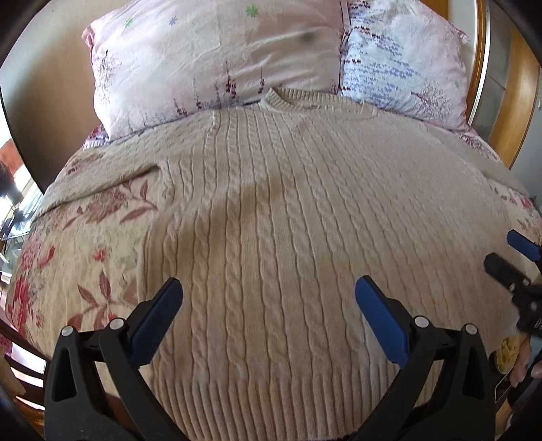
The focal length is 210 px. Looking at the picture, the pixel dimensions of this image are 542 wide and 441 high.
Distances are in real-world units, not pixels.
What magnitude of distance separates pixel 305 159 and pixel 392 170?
10.9 cm

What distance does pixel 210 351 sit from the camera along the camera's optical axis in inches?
4.37

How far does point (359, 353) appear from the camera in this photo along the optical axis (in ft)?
0.34

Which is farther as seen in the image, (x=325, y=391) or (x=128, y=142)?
(x=128, y=142)

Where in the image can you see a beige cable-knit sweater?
[271, 221]

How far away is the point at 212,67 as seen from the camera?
27.0 cm

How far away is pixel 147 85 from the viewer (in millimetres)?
265

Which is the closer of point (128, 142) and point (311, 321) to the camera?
point (311, 321)

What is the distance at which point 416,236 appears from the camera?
154mm

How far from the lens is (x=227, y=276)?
0.478 feet

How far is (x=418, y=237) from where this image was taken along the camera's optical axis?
6.01 inches

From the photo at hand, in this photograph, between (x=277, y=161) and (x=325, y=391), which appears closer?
(x=325, y=391)

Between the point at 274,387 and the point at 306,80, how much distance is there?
0.43m

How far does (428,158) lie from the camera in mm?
238

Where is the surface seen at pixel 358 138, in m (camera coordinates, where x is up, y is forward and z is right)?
(0.120, 0.266, 0.128)

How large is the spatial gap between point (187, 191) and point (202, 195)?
2.3 cm

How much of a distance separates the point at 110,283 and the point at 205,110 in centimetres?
31.7

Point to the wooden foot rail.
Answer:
(23, 368)

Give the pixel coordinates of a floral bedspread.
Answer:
(85,237)

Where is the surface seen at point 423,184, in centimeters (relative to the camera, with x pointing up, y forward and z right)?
(4.5, 19.9, 18.7)
